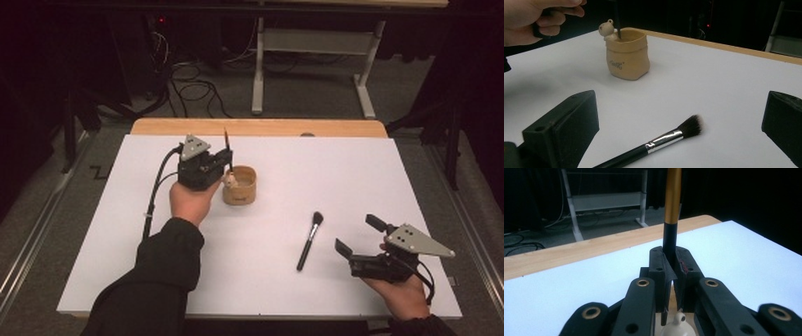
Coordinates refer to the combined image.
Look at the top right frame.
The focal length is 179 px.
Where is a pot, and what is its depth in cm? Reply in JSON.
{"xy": [627, 53], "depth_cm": 31.0}
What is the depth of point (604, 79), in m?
0.350
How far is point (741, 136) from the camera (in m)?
0.219
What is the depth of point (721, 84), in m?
0.317
